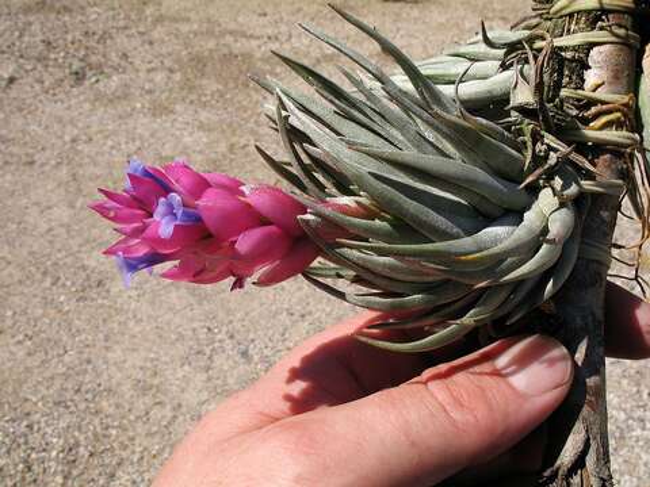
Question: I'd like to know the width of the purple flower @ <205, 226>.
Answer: 2.1 cm

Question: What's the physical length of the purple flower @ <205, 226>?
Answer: 4.4 cm

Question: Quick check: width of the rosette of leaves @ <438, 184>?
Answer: 6.7 cm

